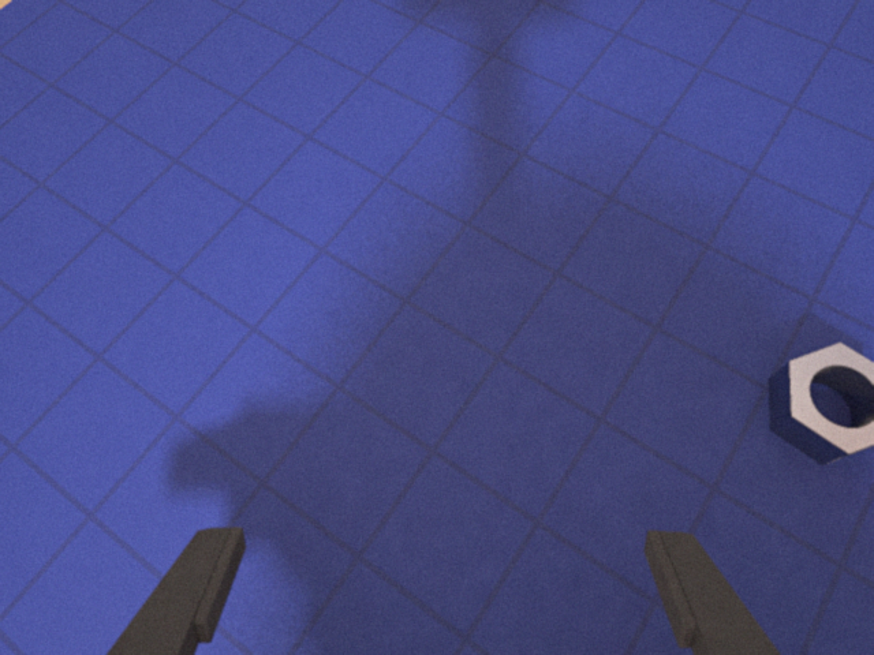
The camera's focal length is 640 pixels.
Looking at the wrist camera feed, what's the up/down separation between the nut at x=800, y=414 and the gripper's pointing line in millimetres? up 11
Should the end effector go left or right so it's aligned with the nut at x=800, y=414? right
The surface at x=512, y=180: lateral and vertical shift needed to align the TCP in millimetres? right 22 and up 51
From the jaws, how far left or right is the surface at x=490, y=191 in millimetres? right 15
